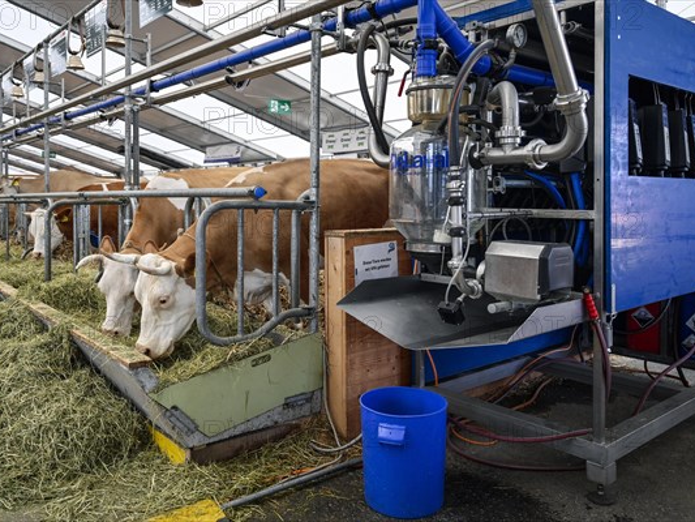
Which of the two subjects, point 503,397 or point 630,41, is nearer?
point 630,41

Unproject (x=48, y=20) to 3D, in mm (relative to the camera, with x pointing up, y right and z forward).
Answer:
(4138, -5136, 9938)

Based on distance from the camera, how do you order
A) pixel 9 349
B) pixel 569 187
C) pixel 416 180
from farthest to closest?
pixel 9 349
pixel 569 187
pixel 416 180

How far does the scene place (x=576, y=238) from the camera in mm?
2513

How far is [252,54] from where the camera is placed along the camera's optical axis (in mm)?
3396

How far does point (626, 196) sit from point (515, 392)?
5.37 feet

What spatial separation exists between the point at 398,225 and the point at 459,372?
124 centimetres

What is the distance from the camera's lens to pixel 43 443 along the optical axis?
2.35 m

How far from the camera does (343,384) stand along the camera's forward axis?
2624mm

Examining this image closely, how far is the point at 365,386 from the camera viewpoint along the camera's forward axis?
2.72m

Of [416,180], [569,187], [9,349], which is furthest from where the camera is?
[9,349]

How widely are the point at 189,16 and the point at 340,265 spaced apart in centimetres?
832

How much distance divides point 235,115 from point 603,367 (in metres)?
14.0

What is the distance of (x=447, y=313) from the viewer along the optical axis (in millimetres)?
2114

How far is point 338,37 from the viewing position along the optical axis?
257 centimetres

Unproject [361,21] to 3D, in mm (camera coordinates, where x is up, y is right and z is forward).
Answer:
(1048, 62, 2569)

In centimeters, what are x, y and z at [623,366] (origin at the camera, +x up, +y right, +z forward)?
(-75, 197, 424)

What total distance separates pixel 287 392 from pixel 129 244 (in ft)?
6.19

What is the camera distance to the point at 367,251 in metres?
2.69

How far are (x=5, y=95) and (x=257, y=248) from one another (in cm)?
794

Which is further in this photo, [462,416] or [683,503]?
[462,416]

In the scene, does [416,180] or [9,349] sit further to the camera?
[9,349]

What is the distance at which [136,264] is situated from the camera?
2963 mm
